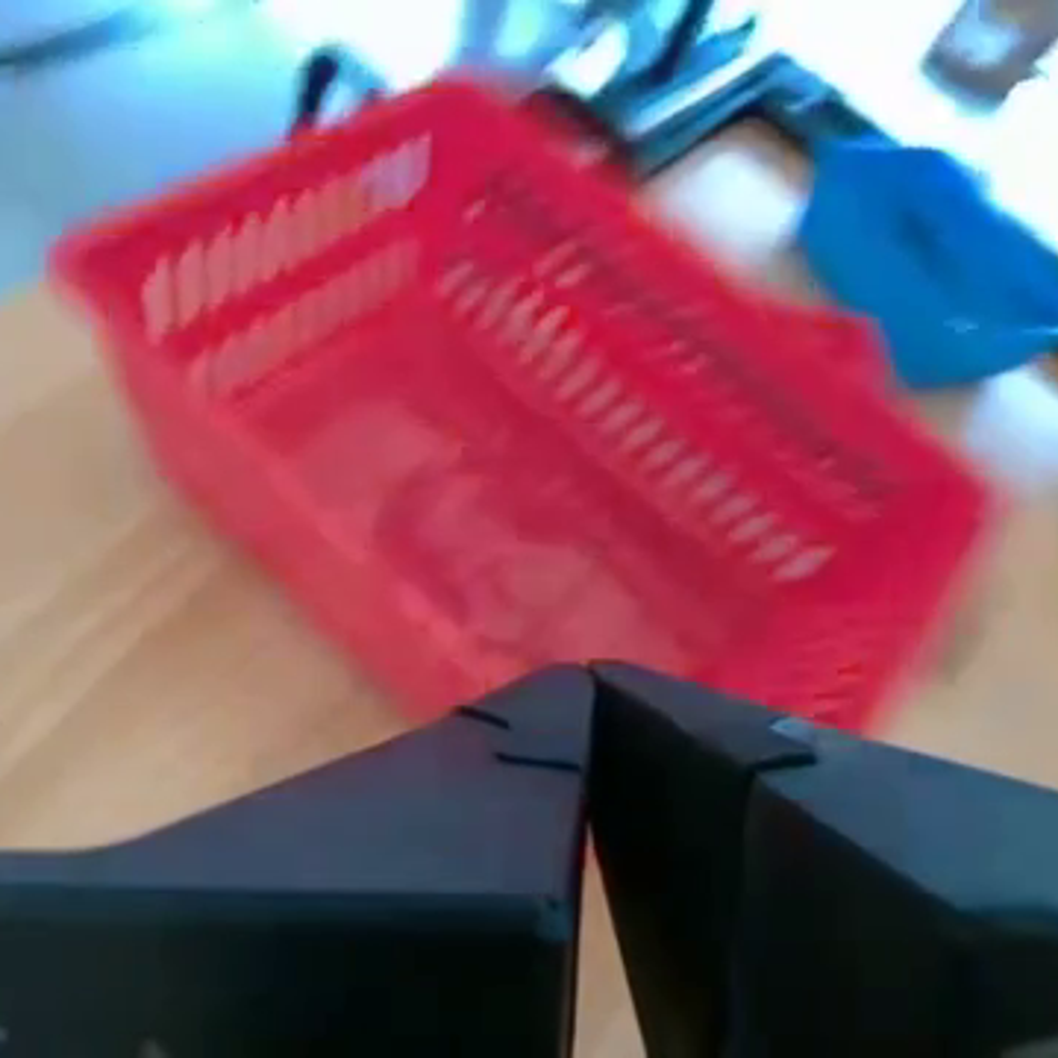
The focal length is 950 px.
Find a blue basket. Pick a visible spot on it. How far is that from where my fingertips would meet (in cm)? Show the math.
Where the fingertips would meet: pixel (580, 704), depth: about 11.0 cm
Blue basket: pixel (950, 333), depth: about 50.3 cm
Forward = object depth - fingertip depth = 50.3 - 11.0 = 39.3 cm
Right of the fingertips: about 23.4 cm
Down from the fingertips: about -12.8 cm
Distance = sqrt(forward^2 + right^2 + down^2) = sqrt(39.3^2 + 23.4^2 + (-12.8)^2) = 47.5 cm
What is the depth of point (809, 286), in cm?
57.6
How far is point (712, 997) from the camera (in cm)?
6.4
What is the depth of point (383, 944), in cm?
3.5
